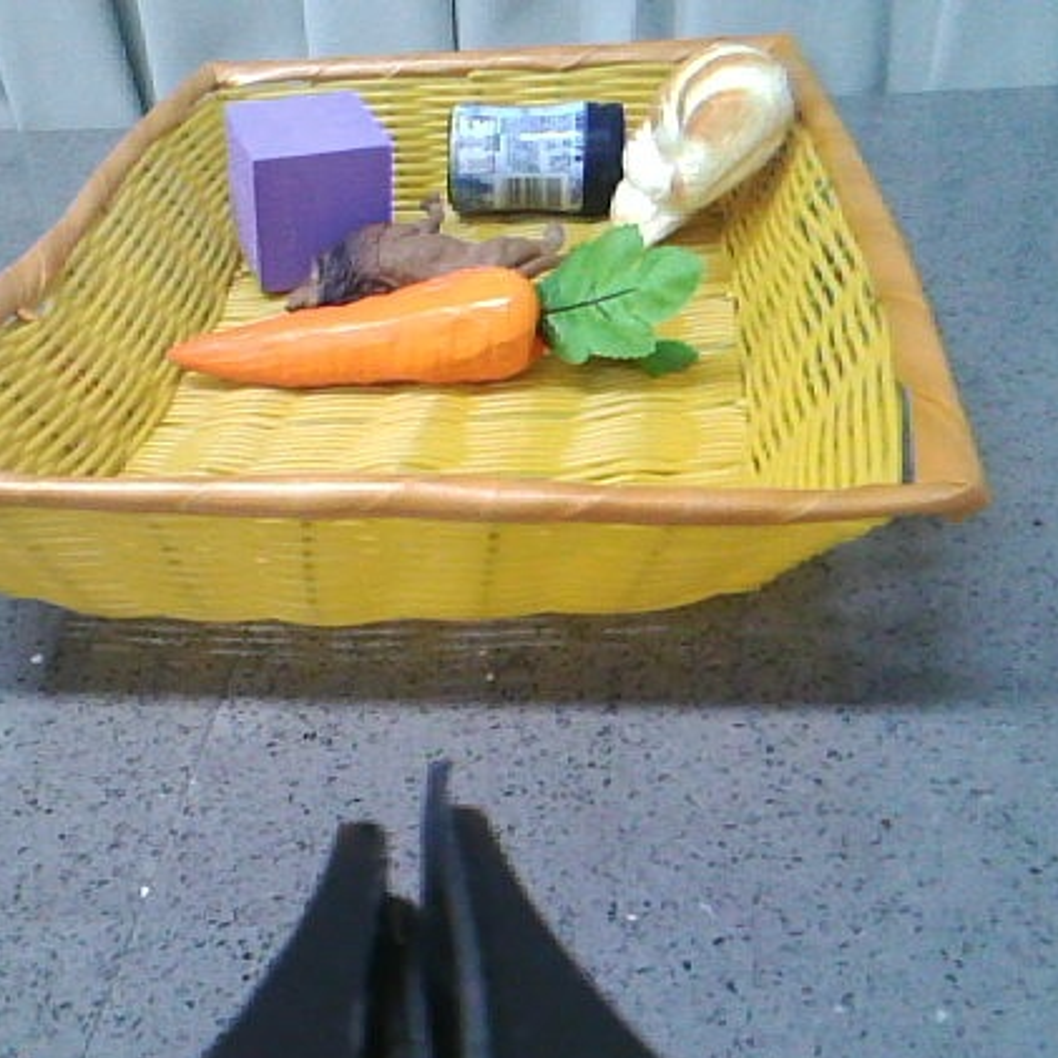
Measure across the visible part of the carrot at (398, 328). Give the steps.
Physical span: about 13.4 cm
Edges: (188, 340), (540, 320)
Span in pixels = sqrt((540 - 188)^2 + (340 - 320)^2) = 353 px
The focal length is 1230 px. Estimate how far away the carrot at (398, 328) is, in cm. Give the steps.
Distance = focal length * physical span / span in pixels = 1230 * 13.4 / 353 = 46.7 cm
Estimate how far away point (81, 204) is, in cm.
49.3
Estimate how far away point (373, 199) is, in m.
0.52
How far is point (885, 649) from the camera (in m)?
0.34
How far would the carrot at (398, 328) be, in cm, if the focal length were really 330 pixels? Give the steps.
Distance = focal length * physical span / span in pixels = 330 * 13.4 / 353 = 12.5 cm
